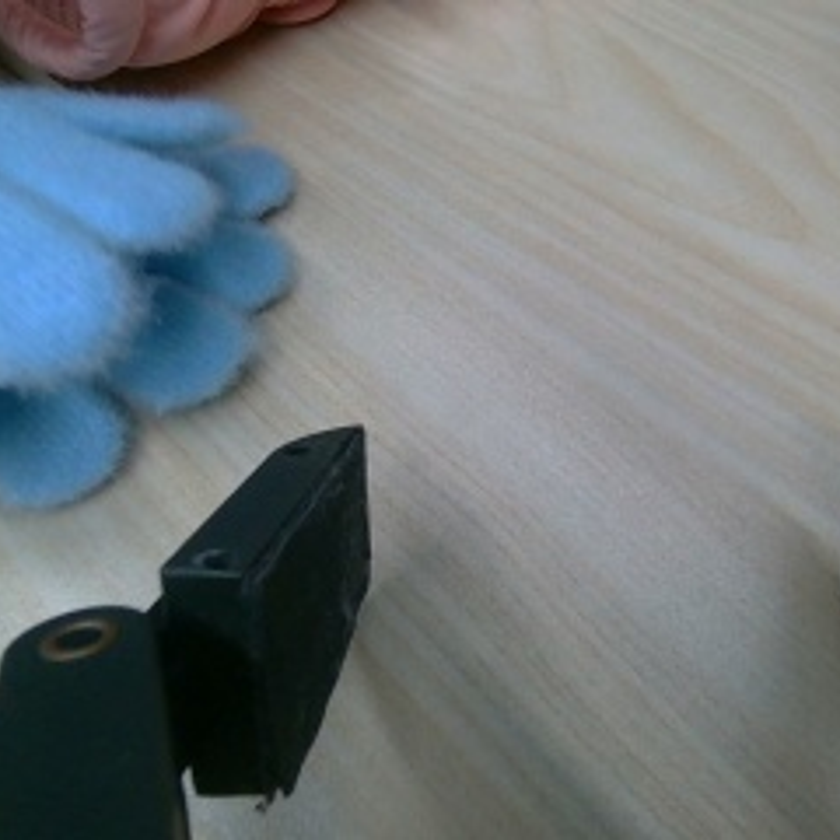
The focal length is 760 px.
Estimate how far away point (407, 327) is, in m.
0.130
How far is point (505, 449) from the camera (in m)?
0.119
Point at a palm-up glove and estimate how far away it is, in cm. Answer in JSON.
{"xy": [36, 257], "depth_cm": 9.7}
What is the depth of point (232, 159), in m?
0.142
